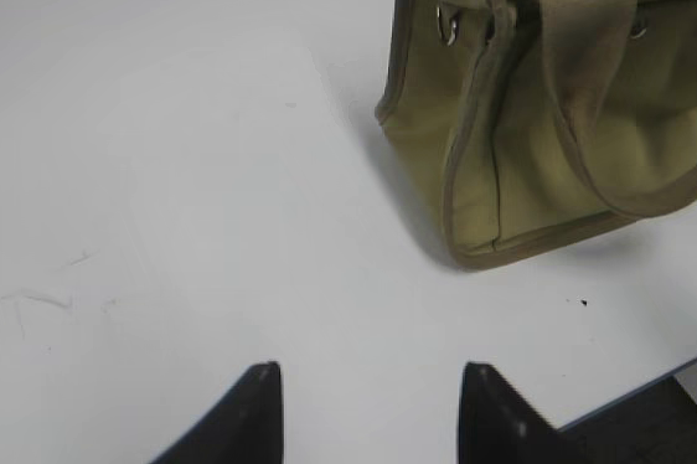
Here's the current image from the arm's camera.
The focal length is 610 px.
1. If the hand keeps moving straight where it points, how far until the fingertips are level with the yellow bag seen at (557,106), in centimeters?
22.0 cm.
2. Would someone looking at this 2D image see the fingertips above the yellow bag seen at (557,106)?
No.
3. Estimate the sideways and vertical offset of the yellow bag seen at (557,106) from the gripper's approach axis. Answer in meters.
Right by 0.098 m; up by 0.030 m.
